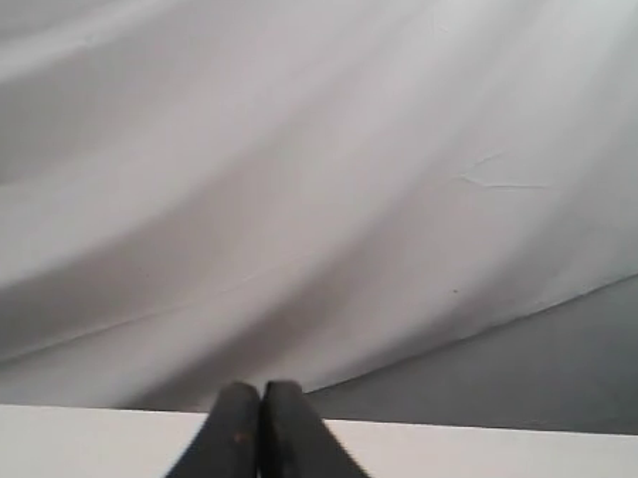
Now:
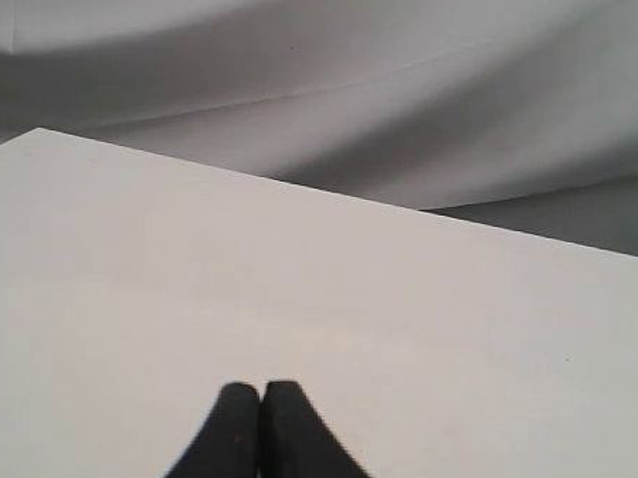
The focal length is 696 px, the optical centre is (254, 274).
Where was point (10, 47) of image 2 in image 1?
out of view
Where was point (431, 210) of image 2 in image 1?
hidden
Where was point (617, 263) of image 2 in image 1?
[453, 434]
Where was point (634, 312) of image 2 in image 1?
out of view
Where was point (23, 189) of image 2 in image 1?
out of view
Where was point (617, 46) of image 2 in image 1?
[411, 241]
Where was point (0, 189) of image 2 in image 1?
out of view
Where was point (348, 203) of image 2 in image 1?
hidden
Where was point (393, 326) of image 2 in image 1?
out of view
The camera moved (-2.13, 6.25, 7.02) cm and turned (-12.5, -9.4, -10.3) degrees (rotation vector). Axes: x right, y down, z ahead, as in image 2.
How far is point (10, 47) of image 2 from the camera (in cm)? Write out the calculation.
Match in image 1: out of view, so can't triangulate
Depth ≈ 94.9 cm
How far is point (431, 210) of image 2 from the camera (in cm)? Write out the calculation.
Match in image 1: hidden, so can't triangulate
Depth ≈ 88.9 cm
